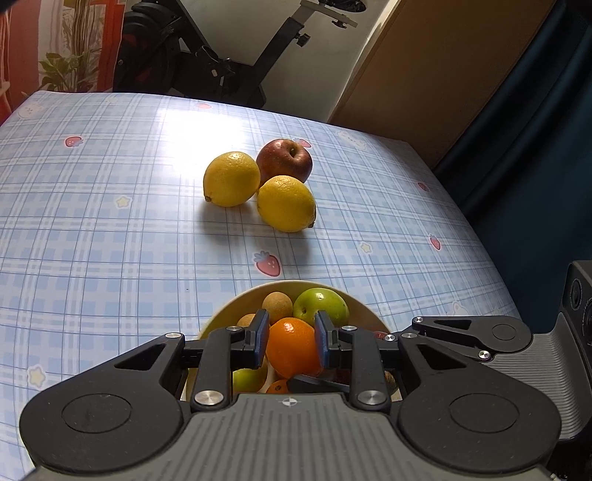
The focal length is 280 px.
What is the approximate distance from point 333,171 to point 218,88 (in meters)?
0.745

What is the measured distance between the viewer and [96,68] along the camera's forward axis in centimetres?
64.9

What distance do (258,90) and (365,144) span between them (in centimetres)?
63.5

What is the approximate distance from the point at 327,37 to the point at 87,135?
1.097 metres

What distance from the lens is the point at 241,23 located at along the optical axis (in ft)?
3.006

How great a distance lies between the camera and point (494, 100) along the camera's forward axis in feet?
1.549

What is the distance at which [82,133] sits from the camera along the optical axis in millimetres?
274

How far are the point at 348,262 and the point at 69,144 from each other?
39.0cm

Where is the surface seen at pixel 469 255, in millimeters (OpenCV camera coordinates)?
(339, 9, 444)

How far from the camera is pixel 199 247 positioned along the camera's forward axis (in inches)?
9.98

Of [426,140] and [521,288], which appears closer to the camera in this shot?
[521,288]

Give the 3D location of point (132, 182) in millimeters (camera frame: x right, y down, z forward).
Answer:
(-173, -75, 264)

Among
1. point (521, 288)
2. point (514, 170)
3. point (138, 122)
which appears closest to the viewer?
point (138, 122)

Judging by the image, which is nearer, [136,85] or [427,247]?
[427,247]

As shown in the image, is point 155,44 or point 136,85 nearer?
point 155,44

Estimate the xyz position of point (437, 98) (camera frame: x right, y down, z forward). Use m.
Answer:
(0.365, -0.374, 0.536)

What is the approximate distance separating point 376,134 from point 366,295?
525 millimetres

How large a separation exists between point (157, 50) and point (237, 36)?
39.0 centimetres

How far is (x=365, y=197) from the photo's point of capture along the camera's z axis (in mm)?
404

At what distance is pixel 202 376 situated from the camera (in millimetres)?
68

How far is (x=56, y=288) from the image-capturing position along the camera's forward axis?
0.173 m

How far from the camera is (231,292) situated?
9.47 inches

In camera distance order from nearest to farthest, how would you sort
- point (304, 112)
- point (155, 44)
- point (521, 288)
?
point (521, 288) < point (155, 44) < point (304, 112)
